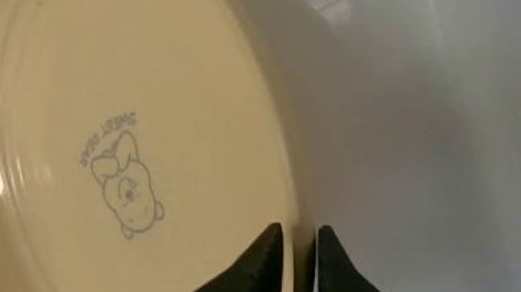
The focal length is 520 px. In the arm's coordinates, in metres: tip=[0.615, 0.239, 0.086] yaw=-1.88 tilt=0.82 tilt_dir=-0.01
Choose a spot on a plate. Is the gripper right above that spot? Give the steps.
Plate: at (109, 120)
Where the gripper would land: (351, 203)
Gap right in the image ≈ -0.083 m
Gap up in the image ≈ 0.032 m
Image right, in the arm's axes = (cos(yaw), sin(yaw)) = (cos(-1.88), sin(-1.88)) = (-0.304, -0.953)
Image up, in the arm's axes = (-sin(yaw), cos(yaw)) = (0.953, -0.304)
Move = gap right * image right + gap up * image up = -0.083 * (-0.304, -0.953) + 0.032 * (0.953, -0.304) = (0.056, 0.069) m
Goal = tip + move = (0.615, 0.239) + (0.056, 0.069) = (0.671, 0.308) m
Length of the move = sqrt(0.056^2 + 0.069^2) = 0.089 m
Lined up (within 0.02 m)? 0.089 >= 0.02, so no
